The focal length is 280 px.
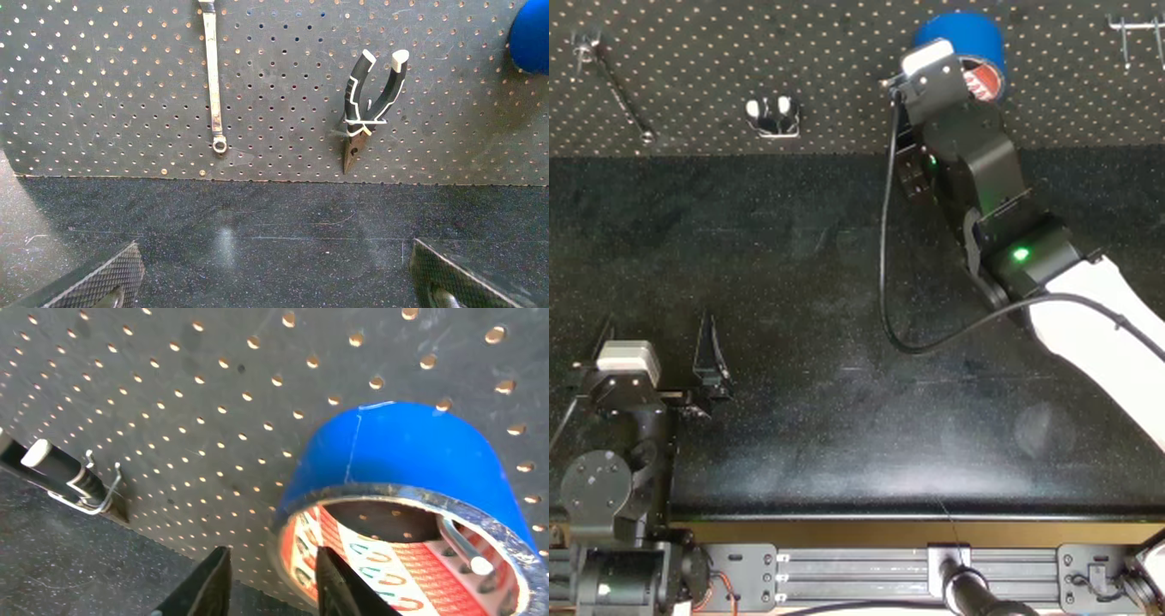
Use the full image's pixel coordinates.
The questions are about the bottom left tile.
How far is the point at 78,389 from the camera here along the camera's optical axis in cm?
18.3

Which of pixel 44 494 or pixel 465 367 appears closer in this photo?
pixel 465 367

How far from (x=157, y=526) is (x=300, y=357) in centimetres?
23.3

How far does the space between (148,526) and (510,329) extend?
0.306m

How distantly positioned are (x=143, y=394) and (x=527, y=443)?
0.187 meters

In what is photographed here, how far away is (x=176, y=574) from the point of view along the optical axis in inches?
11.40

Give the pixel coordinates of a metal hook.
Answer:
(464, 549)

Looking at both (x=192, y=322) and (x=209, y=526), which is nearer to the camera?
(x=192, y=322)

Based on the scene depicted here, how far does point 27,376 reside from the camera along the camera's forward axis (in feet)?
0.631

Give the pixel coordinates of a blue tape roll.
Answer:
[398,471]

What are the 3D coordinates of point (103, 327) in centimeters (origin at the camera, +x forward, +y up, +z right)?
(14.2, 7.0, -8.6)

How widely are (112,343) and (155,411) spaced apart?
0.042m

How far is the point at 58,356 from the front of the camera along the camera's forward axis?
0.168m

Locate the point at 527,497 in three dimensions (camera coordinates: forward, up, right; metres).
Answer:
(0.123, -0.014, 0.112)

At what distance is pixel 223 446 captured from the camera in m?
0.170

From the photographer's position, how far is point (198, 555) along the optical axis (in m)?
0.291

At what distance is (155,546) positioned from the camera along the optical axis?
0.306m

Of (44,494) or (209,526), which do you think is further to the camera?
(44,494)

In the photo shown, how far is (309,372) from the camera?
0.120 metres
